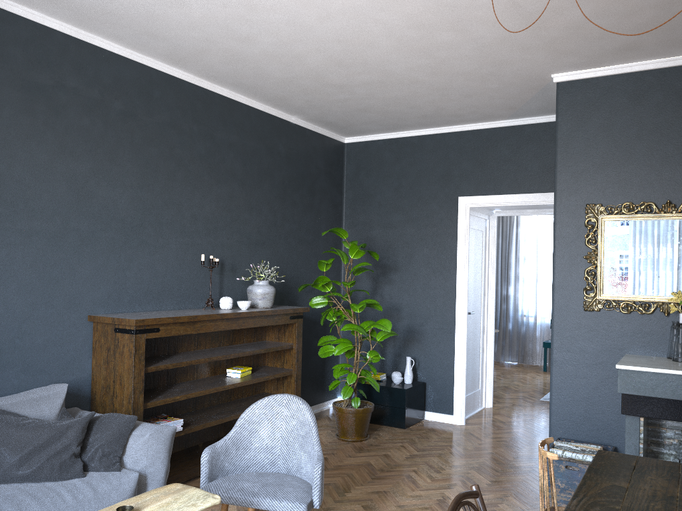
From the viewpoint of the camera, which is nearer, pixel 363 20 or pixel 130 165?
pixel 363 20

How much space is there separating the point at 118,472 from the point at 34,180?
179cm

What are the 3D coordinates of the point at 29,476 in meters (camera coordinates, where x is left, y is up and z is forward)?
(1.50, -1.02, 2.85)

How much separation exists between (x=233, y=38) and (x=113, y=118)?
38.8 inches

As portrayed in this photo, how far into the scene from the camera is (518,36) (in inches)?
146

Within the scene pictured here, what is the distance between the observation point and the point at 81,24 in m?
3.69

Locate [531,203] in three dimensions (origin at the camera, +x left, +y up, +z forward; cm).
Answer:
(-179, 58, 557)

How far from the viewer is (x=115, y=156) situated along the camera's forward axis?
4035mm

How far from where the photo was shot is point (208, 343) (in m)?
4.78

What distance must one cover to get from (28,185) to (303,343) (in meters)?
3.17

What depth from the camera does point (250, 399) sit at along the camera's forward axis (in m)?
5.10

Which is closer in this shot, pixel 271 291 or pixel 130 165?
pixel 130 165

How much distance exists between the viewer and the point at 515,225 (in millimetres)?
10182

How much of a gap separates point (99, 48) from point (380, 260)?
3495mm

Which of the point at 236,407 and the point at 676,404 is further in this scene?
the point at 236,407

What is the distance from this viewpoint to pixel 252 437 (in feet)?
10.5

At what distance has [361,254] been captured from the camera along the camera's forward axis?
206 inches

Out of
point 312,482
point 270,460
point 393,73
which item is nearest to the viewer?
point 312,482

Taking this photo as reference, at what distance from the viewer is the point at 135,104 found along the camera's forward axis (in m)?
4.17

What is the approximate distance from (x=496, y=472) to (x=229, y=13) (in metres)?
3.71

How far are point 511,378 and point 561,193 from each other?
189 inches

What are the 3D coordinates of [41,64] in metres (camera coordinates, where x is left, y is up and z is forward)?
(1.81, 1.21, 3.57)

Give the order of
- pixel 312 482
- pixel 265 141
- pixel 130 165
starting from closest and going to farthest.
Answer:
1. pixel 312 482
2. pixel 130 165
3. pixel 265 141
